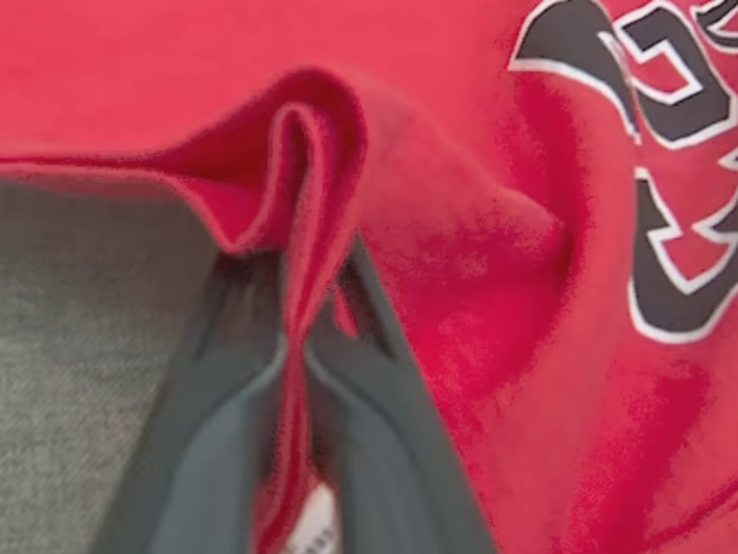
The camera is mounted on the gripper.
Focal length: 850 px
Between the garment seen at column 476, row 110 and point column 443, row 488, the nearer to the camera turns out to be point column 443, row 488.
